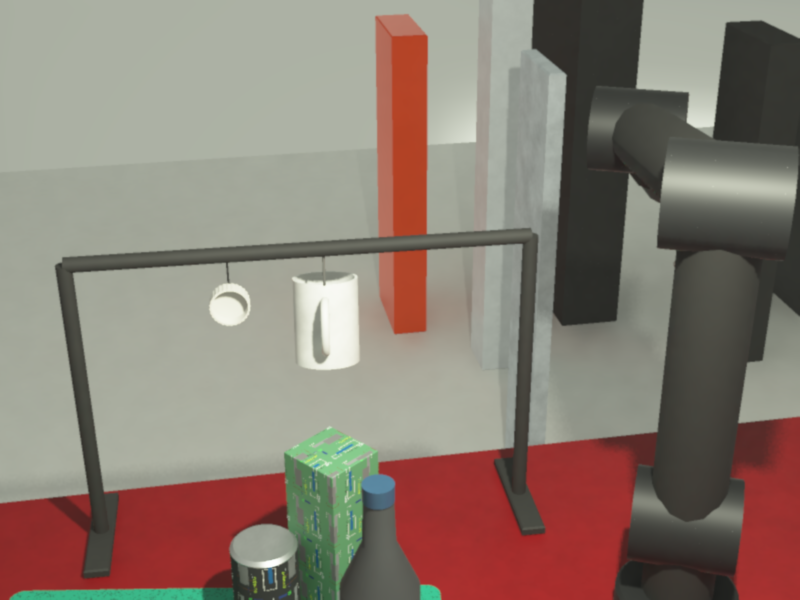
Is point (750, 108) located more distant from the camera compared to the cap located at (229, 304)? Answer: Yes
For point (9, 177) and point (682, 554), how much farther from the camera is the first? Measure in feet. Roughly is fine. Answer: Something like 13 feet.
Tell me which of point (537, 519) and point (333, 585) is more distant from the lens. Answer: That's point (537, 519).
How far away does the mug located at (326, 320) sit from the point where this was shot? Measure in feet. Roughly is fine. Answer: That's 4 feet.
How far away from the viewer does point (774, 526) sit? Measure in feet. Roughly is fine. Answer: 5 feet, roughly.
